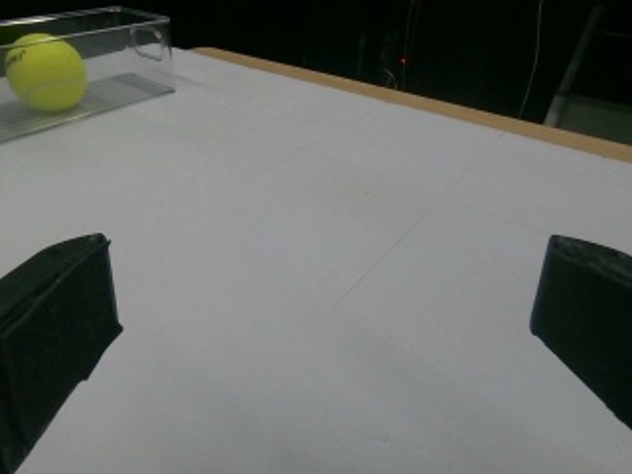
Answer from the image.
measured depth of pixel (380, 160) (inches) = 13
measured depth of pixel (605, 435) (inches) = 7
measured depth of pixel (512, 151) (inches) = 14
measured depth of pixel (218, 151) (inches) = 14
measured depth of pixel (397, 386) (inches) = 7
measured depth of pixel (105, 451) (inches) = 6
